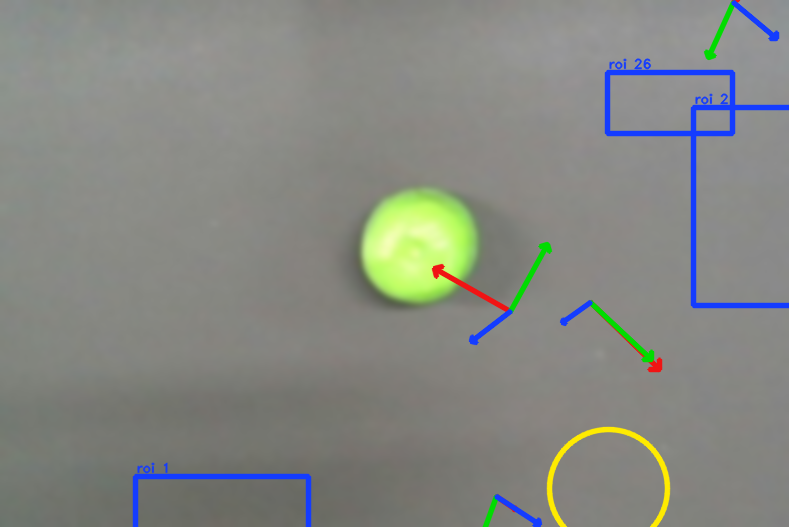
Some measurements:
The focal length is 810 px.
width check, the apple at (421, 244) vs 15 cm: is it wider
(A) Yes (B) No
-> (B) No
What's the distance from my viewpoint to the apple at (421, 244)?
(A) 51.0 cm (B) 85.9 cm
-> (A) 51.0 cm
